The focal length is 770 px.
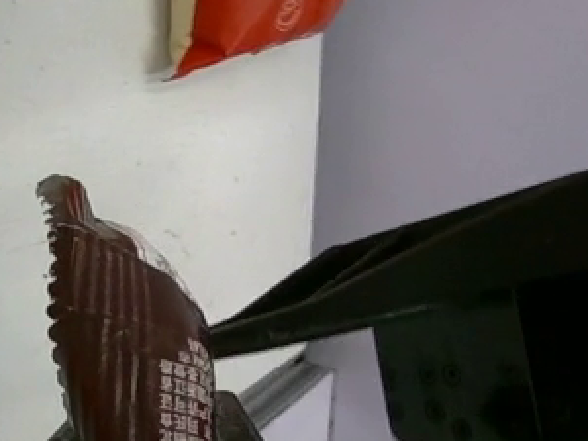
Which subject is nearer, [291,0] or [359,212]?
[291,0]

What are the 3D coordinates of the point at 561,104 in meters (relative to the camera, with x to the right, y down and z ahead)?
(0.211, -0.089, 0.658)

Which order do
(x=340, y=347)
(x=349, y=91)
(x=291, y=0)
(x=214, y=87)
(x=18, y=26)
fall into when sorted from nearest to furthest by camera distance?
(x=18, y=26), (x=291, y=0), (x=214, y=87), (x=349, y=91), (x=340, y=347)

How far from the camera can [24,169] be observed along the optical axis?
34.7cm

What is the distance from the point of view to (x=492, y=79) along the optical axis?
67.4cm

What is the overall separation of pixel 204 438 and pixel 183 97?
37.8cm

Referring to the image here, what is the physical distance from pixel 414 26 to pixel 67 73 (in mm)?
393

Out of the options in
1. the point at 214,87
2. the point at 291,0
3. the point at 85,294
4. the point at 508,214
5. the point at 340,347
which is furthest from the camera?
the point at 340,347

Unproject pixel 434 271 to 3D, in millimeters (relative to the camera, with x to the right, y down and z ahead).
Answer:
(30, 11, 172)

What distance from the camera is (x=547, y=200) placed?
6.56 inches

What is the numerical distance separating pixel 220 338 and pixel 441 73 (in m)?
0.56

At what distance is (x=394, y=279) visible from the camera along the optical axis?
6.81 inches

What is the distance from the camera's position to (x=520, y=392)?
19.1cm

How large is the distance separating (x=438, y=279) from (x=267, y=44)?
1.043 ft

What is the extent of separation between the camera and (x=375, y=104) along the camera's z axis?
712 millimetres

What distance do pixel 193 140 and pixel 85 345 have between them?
395 mm

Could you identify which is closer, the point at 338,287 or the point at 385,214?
the point at 338,287

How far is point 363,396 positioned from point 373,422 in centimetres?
2.8

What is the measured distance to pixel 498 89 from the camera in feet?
2.21

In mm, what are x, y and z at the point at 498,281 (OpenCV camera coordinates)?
(43, 13, 168)

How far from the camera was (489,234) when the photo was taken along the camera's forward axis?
0.17 meters

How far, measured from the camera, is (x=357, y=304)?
172 millimetres

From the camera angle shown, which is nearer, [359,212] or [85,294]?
[85,294]
